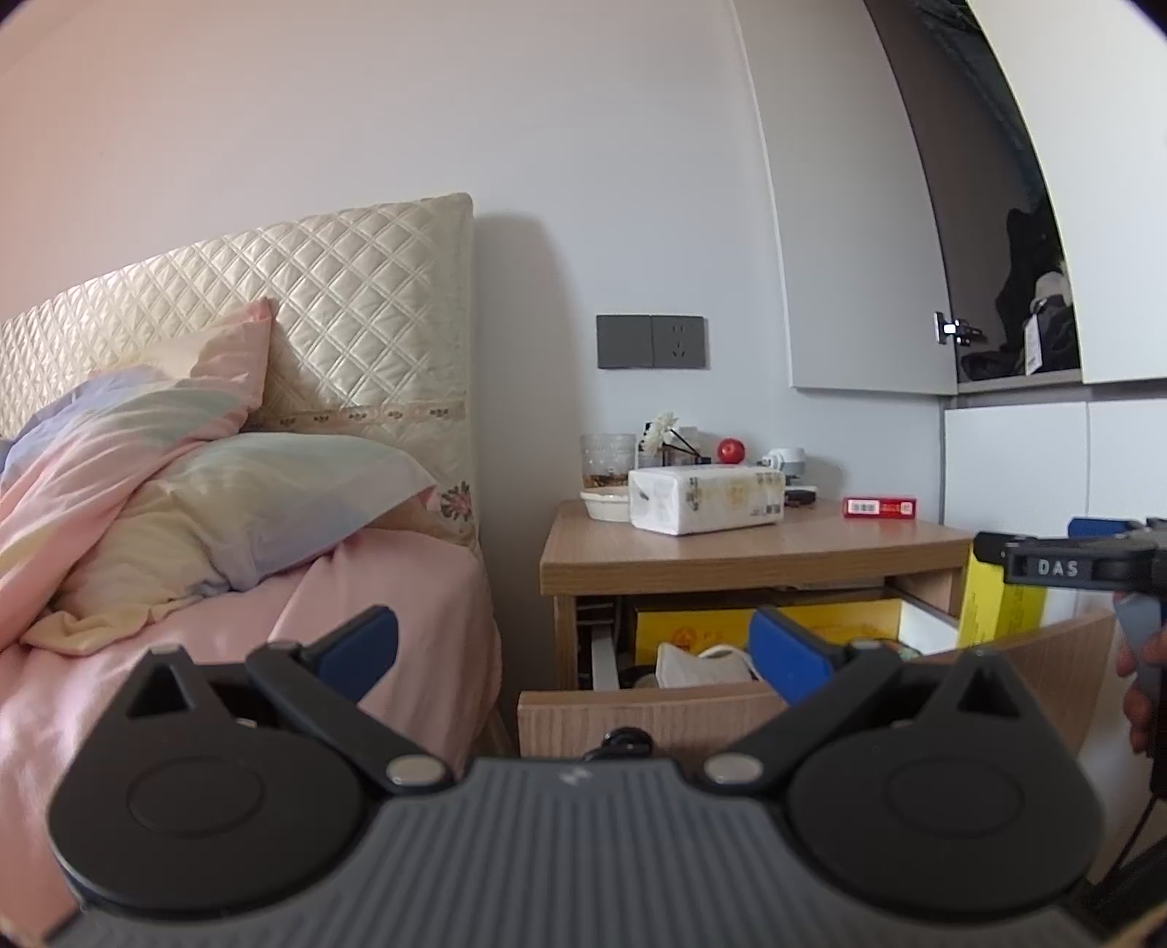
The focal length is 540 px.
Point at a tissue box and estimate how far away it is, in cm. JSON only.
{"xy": [675, 502], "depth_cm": 48.3}
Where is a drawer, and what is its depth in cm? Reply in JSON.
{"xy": [577, 715], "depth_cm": 22.8}
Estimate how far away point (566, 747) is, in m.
0.227
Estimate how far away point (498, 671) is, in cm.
59.7
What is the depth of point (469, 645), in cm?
51.3
